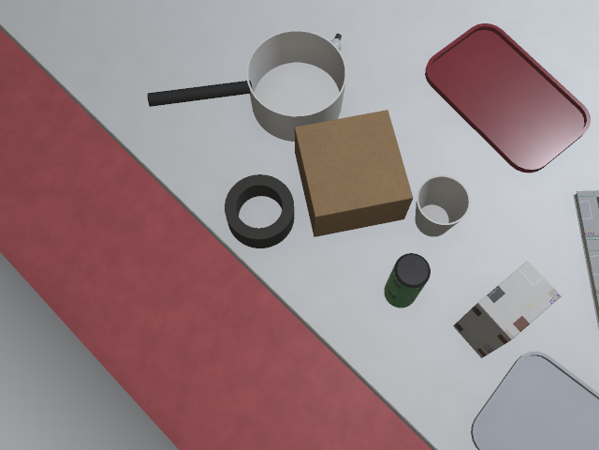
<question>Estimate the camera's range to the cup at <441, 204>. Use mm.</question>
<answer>1143</answer>
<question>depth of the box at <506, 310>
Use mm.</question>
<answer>929</answer>
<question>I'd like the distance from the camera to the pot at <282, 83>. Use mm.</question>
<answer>1233</answer>
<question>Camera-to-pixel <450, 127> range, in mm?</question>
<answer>1206</answer>
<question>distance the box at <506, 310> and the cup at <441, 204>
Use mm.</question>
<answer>267</answer>
